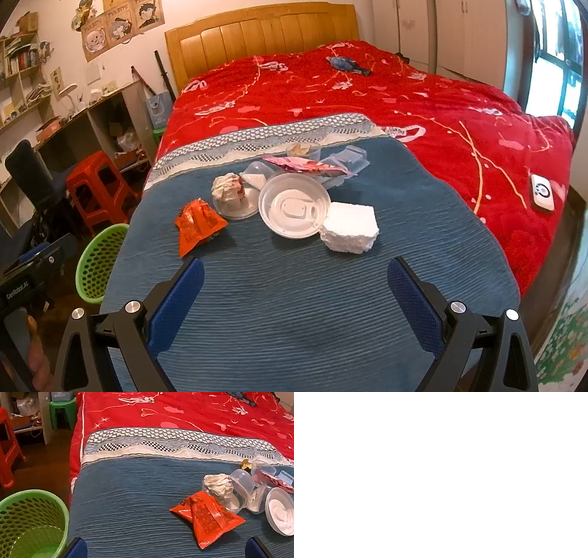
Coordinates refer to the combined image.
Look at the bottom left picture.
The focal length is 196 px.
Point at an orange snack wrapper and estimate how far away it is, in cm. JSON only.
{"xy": [207, 517], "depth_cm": 29.3}
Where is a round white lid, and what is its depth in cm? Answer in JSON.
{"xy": [282, 511], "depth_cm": 32.2}
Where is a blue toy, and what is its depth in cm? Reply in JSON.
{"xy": [239, 393], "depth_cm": 130.1}
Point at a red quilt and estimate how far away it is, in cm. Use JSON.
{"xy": [197, 410], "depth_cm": 81.8}
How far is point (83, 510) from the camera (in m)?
0.336
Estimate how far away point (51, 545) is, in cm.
57.1
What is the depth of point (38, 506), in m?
0.484
